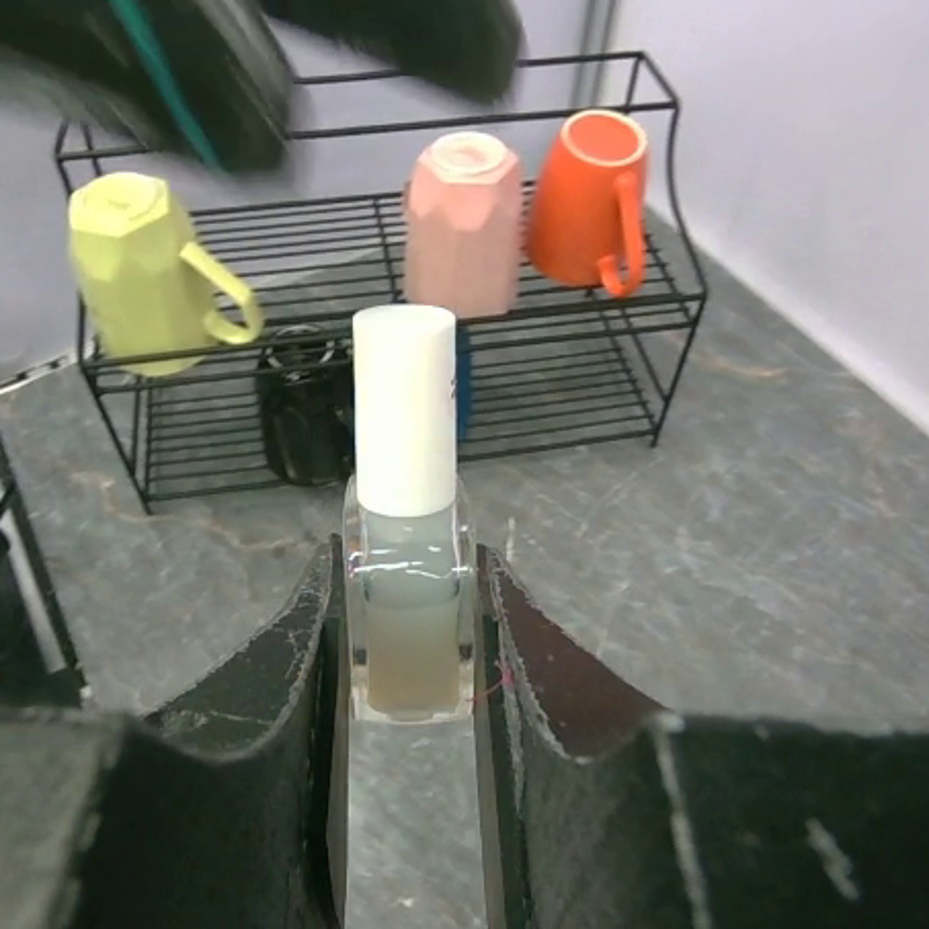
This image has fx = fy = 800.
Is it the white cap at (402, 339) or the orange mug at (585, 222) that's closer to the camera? The white cap, by the look of it.
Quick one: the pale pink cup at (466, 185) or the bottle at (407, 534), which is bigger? The pale pink cup is the larger one.
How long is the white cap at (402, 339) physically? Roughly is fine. 32 mm end to end.
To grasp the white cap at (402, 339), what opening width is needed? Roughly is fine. I'd put it at 15 mm.
